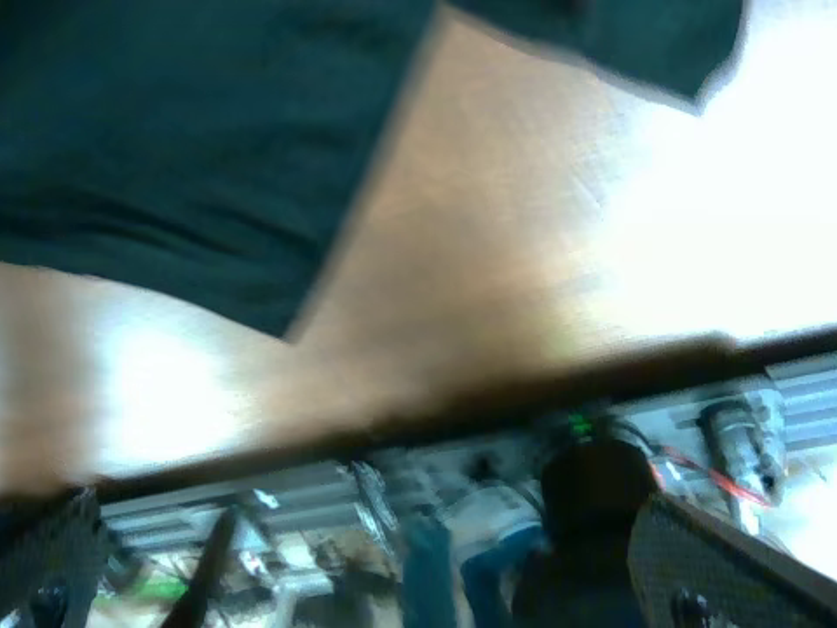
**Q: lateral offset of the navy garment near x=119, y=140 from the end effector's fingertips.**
13.1 cm left

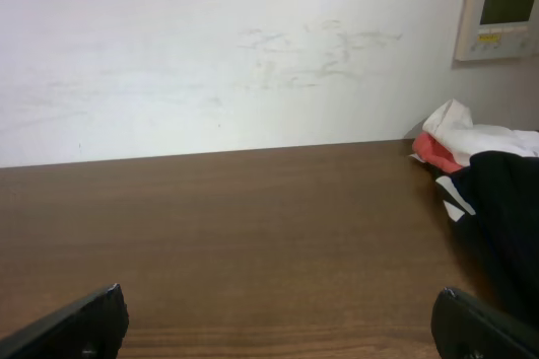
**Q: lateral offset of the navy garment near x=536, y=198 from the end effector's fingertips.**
27.5 cm right

